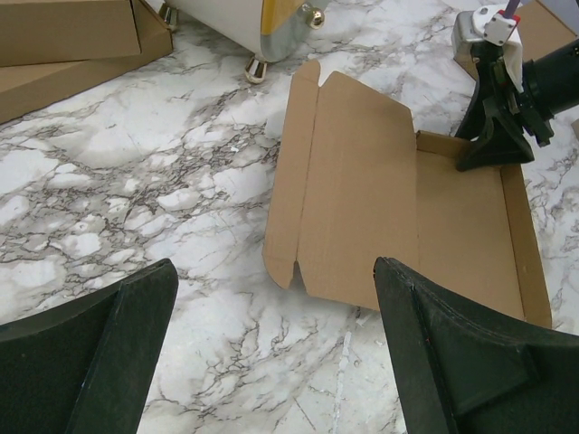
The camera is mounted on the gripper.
- What side-to-side motion aligns the claw with the box seen at (47, 31) in centimeters? A rough figure will do. Answer in JSON. Count left as positive.
- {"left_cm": 21}
- What's the forward offset of the box seen at (47, 31) from the fingertips along the tool axis in centimeters? A rough figure will do. Answer in JSON.
- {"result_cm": 25}
